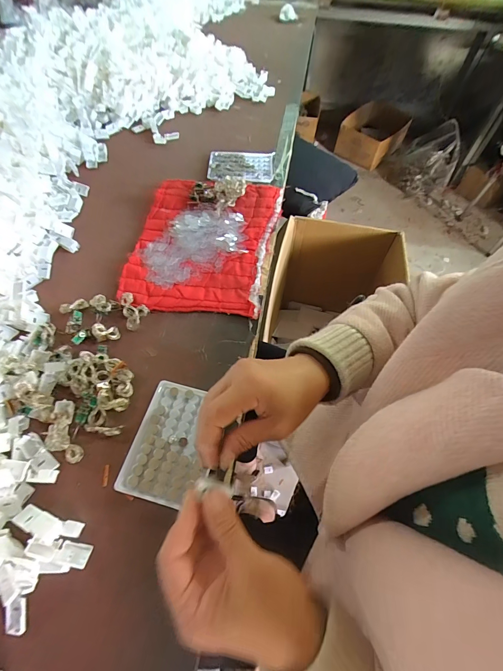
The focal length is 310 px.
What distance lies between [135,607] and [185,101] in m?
0.964

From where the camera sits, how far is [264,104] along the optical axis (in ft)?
2.720

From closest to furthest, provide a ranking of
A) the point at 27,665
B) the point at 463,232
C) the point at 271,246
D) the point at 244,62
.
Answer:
the point at 27,665, the point at 271,246, the point at 244,62, the point at 463,232

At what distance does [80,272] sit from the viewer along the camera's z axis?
1.651 feet

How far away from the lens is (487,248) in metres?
1.561

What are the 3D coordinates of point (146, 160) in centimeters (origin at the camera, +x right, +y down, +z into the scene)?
(-22.8, -37.7, 67.7)

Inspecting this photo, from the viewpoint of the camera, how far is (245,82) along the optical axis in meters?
0.843

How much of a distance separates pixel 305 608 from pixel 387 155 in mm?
2200

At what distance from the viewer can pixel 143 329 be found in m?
0.445

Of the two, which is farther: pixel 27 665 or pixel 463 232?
pixel 463 232

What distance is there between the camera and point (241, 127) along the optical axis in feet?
2.425

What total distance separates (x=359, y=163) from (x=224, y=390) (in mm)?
2120

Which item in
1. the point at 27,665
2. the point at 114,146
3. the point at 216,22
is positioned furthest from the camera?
the point at 216,22

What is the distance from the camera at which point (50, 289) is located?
1.575 feet

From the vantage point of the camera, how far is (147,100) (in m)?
0.756

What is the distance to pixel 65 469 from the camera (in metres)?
0.348

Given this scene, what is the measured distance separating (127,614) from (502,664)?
301mm

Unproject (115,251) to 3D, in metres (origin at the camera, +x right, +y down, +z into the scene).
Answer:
(-0.226, -0.139, 0.522)

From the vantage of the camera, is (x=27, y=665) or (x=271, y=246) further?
(x=271, y=246)

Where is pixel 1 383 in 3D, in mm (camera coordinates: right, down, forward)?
(-300, 58, 377)

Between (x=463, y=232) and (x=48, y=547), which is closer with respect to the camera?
(x=48, y=547)

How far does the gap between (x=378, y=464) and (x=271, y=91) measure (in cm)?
95.7

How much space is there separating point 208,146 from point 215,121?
0.080m
